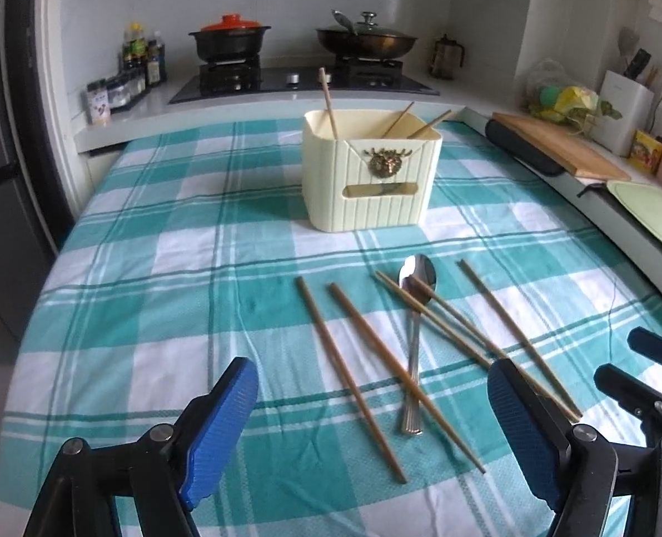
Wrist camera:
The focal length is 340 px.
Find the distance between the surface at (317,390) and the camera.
It's roughly 10.7 inches from the lens.
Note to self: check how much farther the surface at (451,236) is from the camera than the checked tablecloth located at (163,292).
Around 3.7 inches, I think.
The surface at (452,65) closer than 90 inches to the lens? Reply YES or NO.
YES.
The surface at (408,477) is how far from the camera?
Roughly 8.4 inches.
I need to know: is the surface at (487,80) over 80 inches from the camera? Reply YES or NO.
NO.
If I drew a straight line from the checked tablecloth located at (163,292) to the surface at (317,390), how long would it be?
About 8.0 inches.
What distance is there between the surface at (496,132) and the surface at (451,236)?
The distance is about 17.5 inches.
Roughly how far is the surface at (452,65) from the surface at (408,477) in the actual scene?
~54.7 inches
